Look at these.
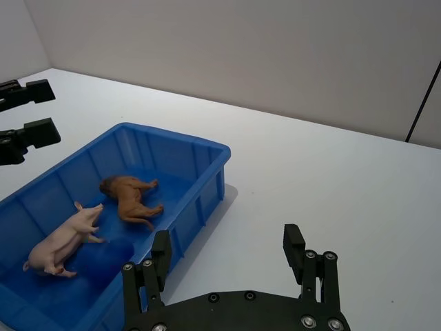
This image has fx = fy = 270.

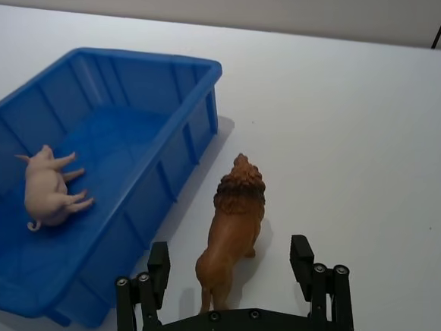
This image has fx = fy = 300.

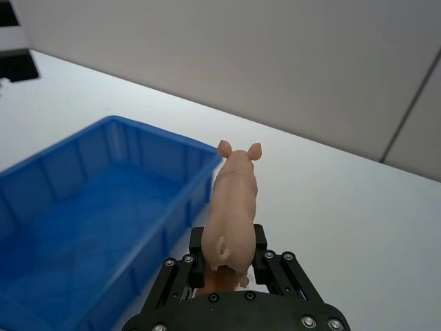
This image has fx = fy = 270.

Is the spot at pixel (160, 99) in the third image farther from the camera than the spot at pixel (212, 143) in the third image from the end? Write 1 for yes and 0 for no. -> 1
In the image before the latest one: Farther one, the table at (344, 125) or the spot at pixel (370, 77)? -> The spot at pixel (370, 77)
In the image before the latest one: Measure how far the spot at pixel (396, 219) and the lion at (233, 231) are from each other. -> 5.6 inches
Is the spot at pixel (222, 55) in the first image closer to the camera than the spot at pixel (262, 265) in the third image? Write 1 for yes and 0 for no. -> 0
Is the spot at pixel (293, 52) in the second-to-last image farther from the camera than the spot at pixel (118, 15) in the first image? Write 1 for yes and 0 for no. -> 0
